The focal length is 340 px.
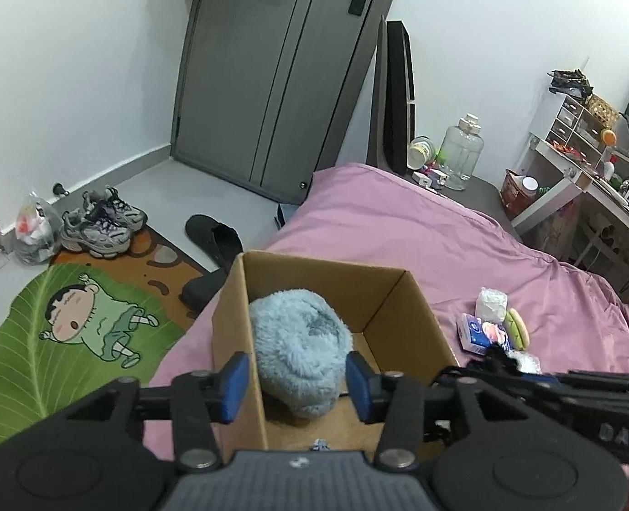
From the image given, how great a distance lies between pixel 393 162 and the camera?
2.903 feet

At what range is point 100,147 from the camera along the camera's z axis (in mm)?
1063

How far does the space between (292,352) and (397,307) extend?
0.131 meters

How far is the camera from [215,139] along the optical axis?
142.0cm

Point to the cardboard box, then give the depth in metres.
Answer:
(398, 303), 0.310 metres

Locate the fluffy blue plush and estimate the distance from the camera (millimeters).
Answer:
(297,344), 226 millimeters

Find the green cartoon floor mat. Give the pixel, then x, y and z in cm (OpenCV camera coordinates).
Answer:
(73, 330), at (-61.5, 18.3, 69.7)

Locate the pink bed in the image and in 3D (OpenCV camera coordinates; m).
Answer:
[461, 252], at (0.252, -0.008, 0.547)

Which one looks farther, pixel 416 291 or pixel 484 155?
pixel 484 155

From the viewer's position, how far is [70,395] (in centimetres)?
57.2

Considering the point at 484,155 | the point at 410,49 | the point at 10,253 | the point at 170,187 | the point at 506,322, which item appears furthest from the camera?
the point at 170,187

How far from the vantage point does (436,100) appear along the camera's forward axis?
1064 mm

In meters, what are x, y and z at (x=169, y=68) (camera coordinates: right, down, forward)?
(-0.607, -0.822, 1.213)

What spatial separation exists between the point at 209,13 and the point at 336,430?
151.1 cm

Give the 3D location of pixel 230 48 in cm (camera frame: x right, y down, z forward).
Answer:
(-32.9, -85.4, 117.8)

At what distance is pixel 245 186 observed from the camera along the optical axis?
1.484m

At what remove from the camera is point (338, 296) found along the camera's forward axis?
307 millimetres

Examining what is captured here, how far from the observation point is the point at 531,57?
2.738 feet

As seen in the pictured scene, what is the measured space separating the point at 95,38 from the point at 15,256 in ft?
2.510

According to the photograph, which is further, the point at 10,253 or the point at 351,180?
the point at 10,253

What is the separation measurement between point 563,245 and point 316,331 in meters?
1.106
